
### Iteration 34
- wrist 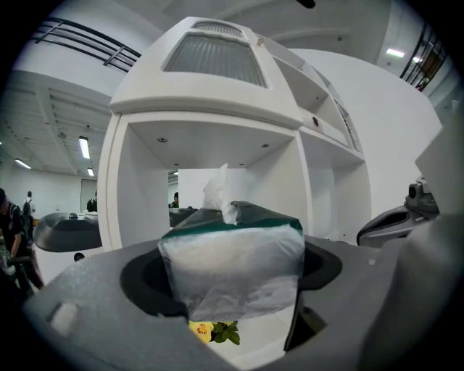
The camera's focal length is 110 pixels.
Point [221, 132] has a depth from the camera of 150 millimetres.

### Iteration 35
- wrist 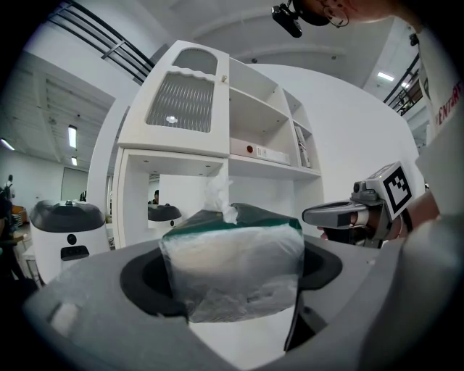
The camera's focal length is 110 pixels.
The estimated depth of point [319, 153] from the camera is 619 millimetres.
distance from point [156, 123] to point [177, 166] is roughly 139 millimetres
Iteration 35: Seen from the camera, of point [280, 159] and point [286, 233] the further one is point [280, 159].
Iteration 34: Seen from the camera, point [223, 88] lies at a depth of 116 millimetres.
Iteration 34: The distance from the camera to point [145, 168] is 150 millimetres.
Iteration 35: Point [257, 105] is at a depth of 445 millimetres.
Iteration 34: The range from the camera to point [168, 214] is 268 millimetres.
